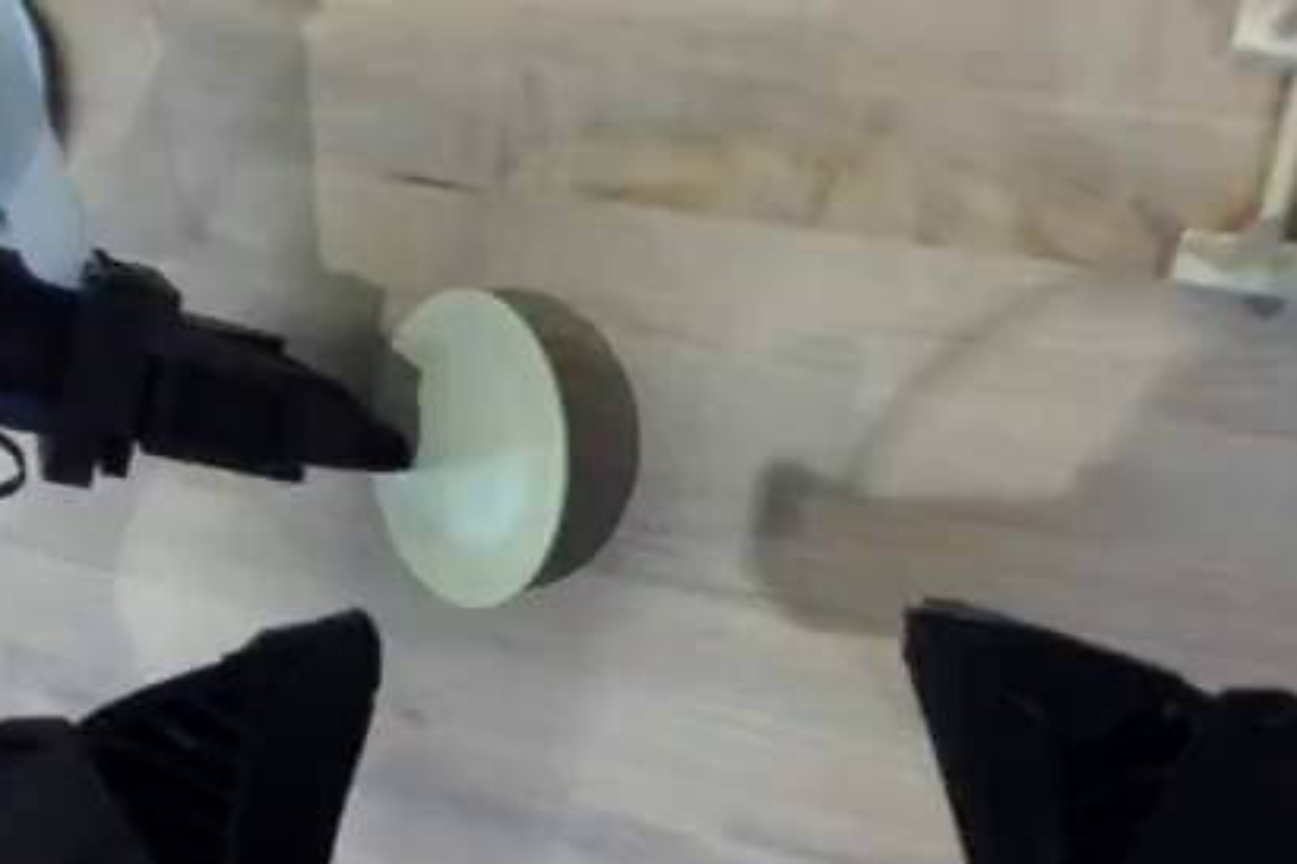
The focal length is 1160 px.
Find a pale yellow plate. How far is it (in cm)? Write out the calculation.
Pixel: (469, 507)
Edge pixels: (472, 292), (472, 606)
Size in pixels = 606 - 292 = 314 px
Real size ≈ 11.1 cm
Distance from the camera = focal length · real size / size in pixels = 1160 · 11.1 / 314 = 41.0 cm
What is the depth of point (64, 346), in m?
0.358
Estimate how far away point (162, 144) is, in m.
0.468
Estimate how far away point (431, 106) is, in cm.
43.3
